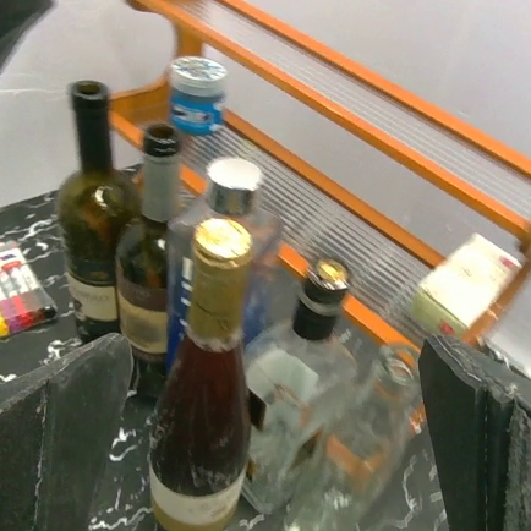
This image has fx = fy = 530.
what sideways move puts the gripper in line with the small box at (x=460, y=289)? Measure in cm.
Answer: 14.8 centimetres right
Estimate how far the blue bottle at (x=229, y=198) sits to the left or right of the gripper tips. Measure in cm.
Answer: 3.4 centimetres left
What is the forward (approach-axis) distance from the jaw tips to the wine bottle at (x=142, y=241)? Measure in cm.
Answer: About 21.1 centimetres
For alignment with the dark bottle at (x=201, y=421), what lateral step should the arm take? Measure in cm.
Answer: 5.7 centimetres left
Which way is the wine bottle at (x=142, y=241), left or right of the gripper jaws?
Answer: Left
